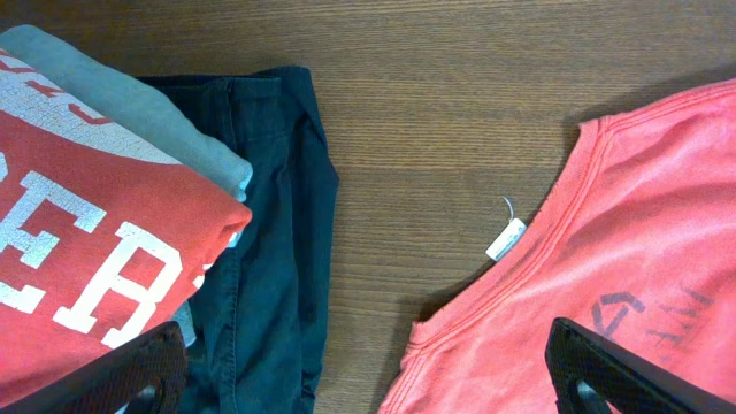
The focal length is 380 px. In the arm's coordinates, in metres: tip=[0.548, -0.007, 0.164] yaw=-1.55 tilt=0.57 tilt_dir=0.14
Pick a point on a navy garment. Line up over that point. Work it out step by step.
Navy garment: pixel (259, 303)
Where the gripper would land: (386, 282)
Error right in the image ≈ -0.078 m
Error up in the image ≈ -0.010 m
Image right, in the arm's axes = (cos(yaw), sin(yaw)) = (cos(-1.55), sin(-1.55)) = (0.021, -1.000)
Image up, in the arm's axes = (-sin(yaw), cos(yaw)) = (1.000, 0.021)
Move = error right × image right + error up × image up = -0.078 × (0.021, -1.000) + (-0.010) × (1.000, 0.021) = (-0.012, 0.078) m
New position = tip + move = (0.548, -0.007) + (-0.012, 0.078) = (0.536, 0.071) m
Distance to move = √((-0.012)² + 0.078²) = 0.079 m
Already lined up (within 0.02 m)? 0.079 ≥ 0.02, so no
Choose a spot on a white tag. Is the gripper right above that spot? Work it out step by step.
White tag: pixel (512, 234)
Where the gripper would land: (386, 282)
Error right in the image ≈ 0.089 m
Error up in the image ≈ 0.034 m
Image right, in the arm's axes = (cos(yaw), sin(yaw)) = (cos(-1.55), sin(-1.55)) = (0.021, -1.000)
Image up, in the arm's axes = (-sin(yaw), cos(yaw)) = (1.000, 0.021)
Move = error right × image right + error up × image up = 0.089 × (0.021, -1.000) + 0.034 × (1.000, 0.021) = (0.036, -0.088) m
New position = tip + move = (0.548, -0.007) + (0.036, -0.088) = (0.584, -0.095) m
Distance to move = √(0.036² + (-0.088)²) = 0.095 m
Lined up (within 0.02 m)? 0.095 ≥ 0.02, so no
